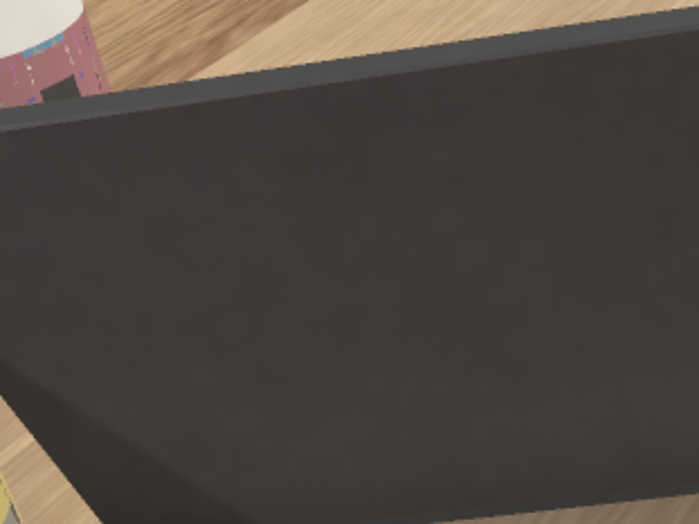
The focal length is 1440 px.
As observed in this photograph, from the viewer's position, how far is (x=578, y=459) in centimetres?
48.6

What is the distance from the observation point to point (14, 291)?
415 millimetres

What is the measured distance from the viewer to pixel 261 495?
507mm

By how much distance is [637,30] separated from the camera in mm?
334

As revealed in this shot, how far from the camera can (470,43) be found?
13.53 inches
